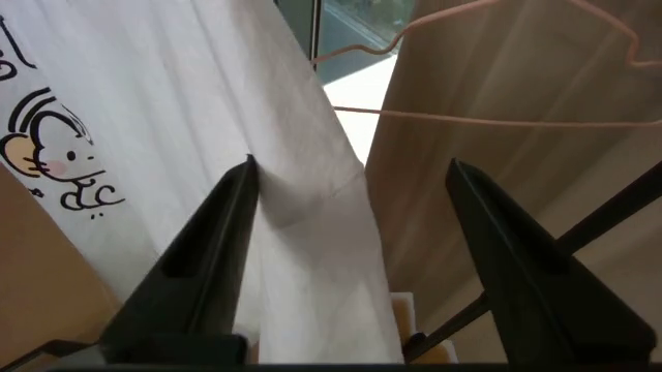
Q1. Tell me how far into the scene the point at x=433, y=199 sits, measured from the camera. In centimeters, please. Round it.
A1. Close to 81 centimetres.

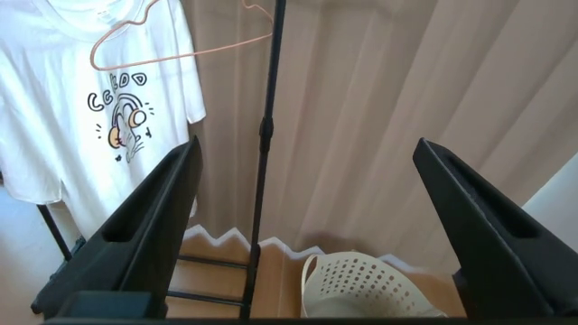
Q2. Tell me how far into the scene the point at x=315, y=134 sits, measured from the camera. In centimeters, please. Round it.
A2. Close to 96 centimetres.

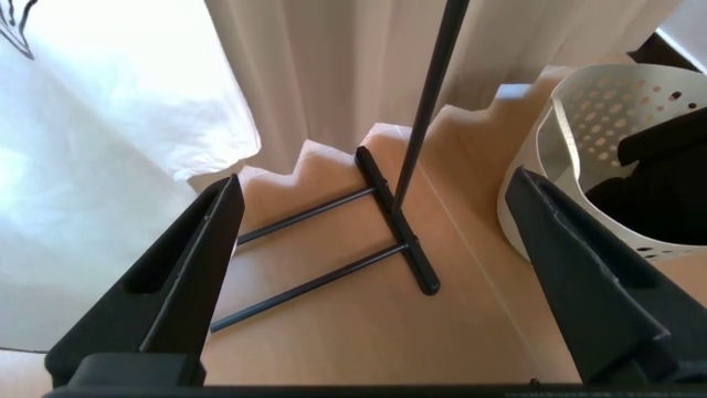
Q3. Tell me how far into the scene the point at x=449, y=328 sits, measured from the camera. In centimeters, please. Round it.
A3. Close to 77 centimetres.

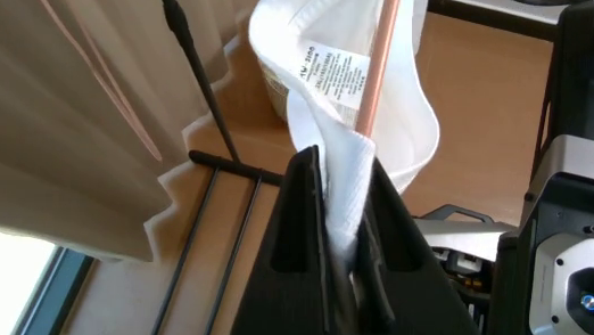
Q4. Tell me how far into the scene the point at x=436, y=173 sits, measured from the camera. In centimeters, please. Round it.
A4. Close to 140 centimetres.

